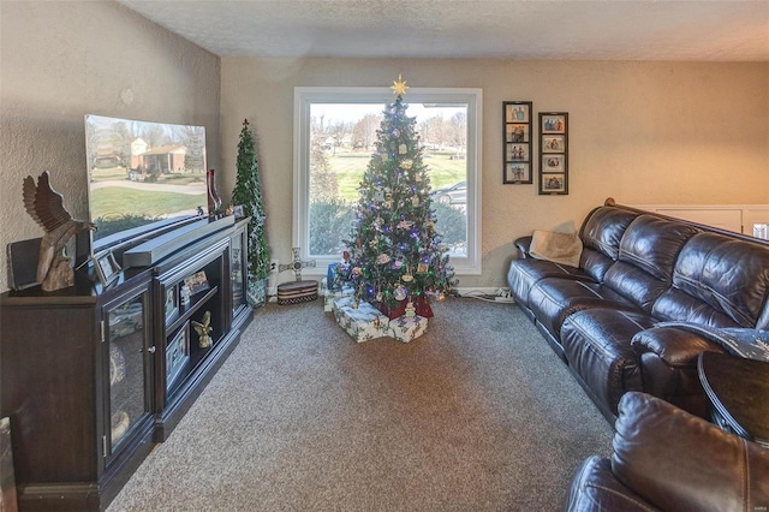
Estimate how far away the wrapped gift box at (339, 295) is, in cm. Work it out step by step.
Endpoints: (324, 296), (353, 296)
Actual span ≈ 27.8 cm
Span in the image = 353 − 324 = 29 px
Focal length ≈ 440 px
Distance from the camera = focal length × actual span ÷ span in the image = 440 × 27.8 ÷ 29 = 421.8 cm
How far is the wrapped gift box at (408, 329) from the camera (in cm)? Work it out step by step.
Endpoints: (388, 329), (428, 327)
Actual span ≈ 32.7 cm
Span in the image = √((428 − 388)² + (329 − 327)²) = 40 px
Distance from the camera = focal length × actual span ÷ span in the image = 440 × 32.7 ÷ 40 = 359.7 cm
